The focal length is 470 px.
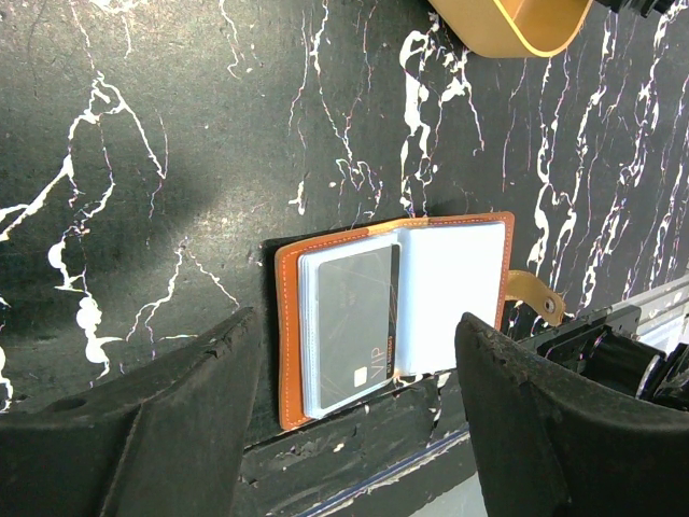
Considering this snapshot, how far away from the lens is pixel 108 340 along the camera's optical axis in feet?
0.625

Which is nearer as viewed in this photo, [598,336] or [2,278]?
[2,278]

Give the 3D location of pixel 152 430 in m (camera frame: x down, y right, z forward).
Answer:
(0.027, -0.030, 0.075)

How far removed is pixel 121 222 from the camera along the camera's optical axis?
0.595ft

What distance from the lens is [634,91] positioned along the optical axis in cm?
38.5

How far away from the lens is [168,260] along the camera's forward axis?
0.643 feet

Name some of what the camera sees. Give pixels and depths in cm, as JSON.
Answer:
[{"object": "black credit card", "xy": [350, 323], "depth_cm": 24.7}, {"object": "card holder", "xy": [402, 313], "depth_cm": 27.1}]

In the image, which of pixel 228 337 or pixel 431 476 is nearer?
pixel 228 337

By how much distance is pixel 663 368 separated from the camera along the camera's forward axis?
0.416m

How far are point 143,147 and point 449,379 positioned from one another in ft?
0.865

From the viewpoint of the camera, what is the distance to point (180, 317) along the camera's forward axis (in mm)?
206

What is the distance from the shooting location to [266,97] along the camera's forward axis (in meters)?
0.201

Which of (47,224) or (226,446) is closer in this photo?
(226,446)

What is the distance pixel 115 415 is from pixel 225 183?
146 millimetres

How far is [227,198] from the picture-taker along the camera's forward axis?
0.203m

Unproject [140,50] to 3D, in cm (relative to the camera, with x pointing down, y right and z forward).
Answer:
(-7.4, -7.3, 16.9)

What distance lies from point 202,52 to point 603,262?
16.21 inches

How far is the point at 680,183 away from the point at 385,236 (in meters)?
0.446
